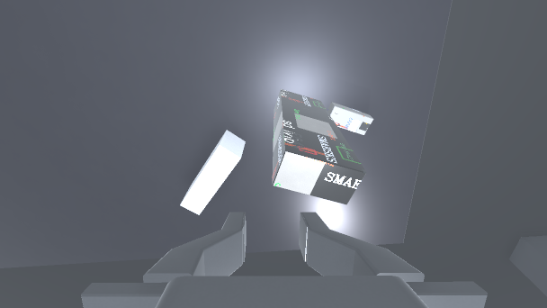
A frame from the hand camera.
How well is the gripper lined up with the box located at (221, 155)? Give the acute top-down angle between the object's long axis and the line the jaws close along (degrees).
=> Around 57 deg
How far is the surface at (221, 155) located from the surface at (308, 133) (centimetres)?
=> Around 19.9 cm
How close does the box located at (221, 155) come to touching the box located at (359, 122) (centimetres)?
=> Around 16.1 cm
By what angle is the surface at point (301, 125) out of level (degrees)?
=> Around 90 deg
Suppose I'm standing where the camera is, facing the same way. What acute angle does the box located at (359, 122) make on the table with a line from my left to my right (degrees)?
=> Around 19 deg
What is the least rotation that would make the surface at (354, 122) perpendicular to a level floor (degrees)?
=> Around 90 deg
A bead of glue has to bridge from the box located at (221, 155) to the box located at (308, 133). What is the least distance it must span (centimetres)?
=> Around 8.8 cm
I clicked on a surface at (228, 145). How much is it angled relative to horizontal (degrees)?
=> Around 89 deg
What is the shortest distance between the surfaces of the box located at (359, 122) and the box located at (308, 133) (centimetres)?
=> Around 1.8 cm
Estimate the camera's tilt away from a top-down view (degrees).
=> Around 27 deg
